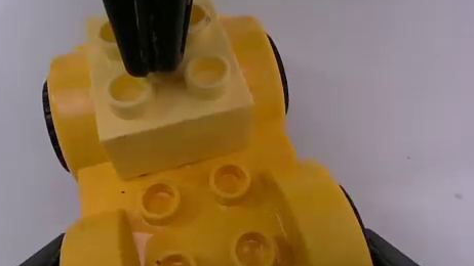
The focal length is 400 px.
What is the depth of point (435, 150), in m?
0.118
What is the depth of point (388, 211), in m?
0.108
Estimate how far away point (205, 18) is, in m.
0.098
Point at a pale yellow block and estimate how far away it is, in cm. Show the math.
Position in the image: (178, 135)
Opposite edges: (96, 124), (238, 65)
Size in the image = sqrt((238 - 96)**2 + (124 - 65)**2) = 154 px
Real size ~ 3.4 cm
Depth = focal length * real size / size in the image = 400 * 3.4 / 154 = 8.8 cm
